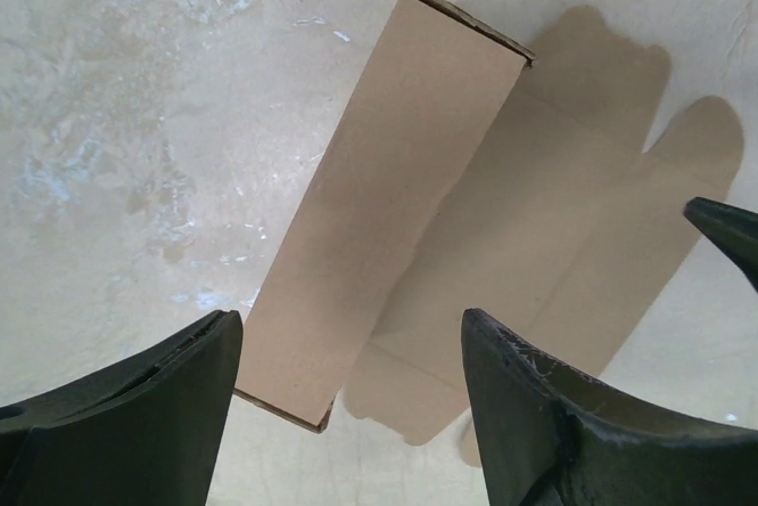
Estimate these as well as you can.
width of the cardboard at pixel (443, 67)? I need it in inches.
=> ~2 in
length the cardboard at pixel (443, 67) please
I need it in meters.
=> ~0.18 m
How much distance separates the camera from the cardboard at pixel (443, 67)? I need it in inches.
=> ~7 in
